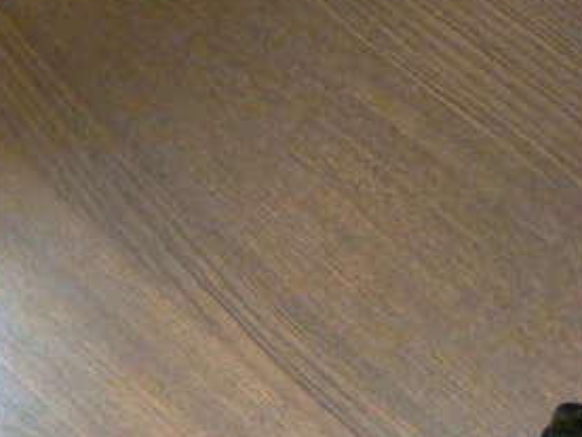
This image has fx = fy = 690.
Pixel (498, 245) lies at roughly 36.0 cm from the camera.
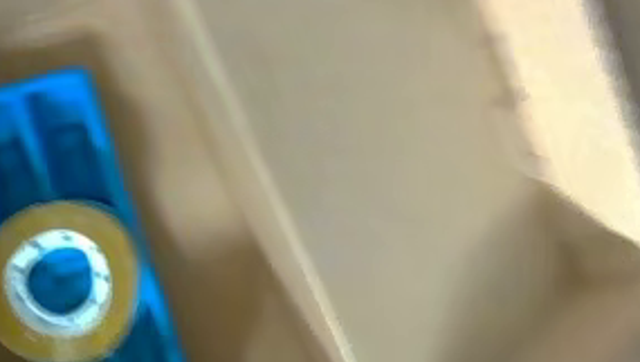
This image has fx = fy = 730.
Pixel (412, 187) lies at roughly 25.7 cm from the camera.
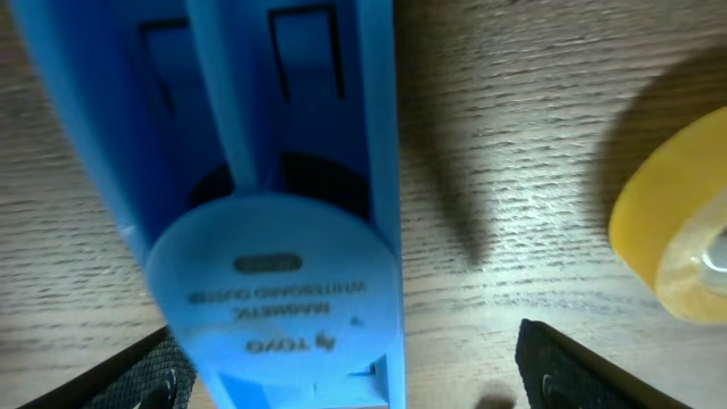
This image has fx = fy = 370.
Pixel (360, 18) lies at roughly 5.1 cm from the camera.
